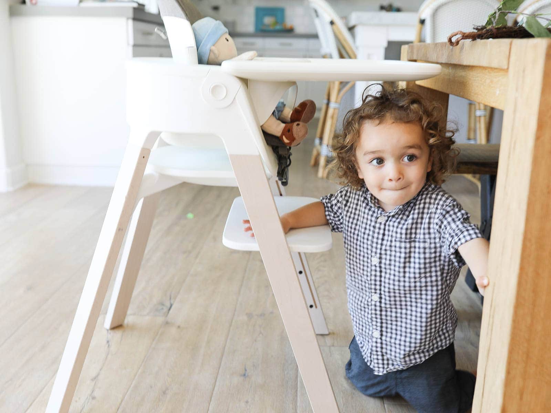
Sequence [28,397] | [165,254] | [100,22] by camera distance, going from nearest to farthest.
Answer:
[28,397], [165,254], [100,22]

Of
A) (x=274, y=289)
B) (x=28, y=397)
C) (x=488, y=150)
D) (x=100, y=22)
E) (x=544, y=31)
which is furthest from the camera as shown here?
(x=100, y=22)

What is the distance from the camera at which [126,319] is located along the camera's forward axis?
4.55ft

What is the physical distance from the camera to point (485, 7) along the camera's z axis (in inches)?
86.9

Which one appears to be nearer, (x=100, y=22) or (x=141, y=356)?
(x=141, y=356)

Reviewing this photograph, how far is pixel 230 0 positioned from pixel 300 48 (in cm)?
95

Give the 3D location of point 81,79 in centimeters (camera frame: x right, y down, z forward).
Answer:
(-93, -61, 264)

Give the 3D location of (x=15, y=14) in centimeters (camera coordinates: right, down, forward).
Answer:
(-120, -89, 253)

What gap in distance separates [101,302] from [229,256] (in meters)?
0.87

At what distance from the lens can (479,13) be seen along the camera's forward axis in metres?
2.19

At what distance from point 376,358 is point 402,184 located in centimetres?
35

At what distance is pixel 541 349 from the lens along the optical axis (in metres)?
0.62

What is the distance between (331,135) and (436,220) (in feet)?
6.30

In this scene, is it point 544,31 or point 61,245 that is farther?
point 61,245

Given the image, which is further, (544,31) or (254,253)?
(254,253)

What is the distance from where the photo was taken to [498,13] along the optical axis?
0.84 meters

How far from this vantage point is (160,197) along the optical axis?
2.56 m

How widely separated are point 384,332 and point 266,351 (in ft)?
1.07

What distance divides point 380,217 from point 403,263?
93mm

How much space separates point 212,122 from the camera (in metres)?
0.83

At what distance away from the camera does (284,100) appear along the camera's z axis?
1.09m

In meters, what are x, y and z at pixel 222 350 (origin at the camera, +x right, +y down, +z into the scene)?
(-0.12, 0.33, 1.25)

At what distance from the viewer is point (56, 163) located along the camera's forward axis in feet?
9.00
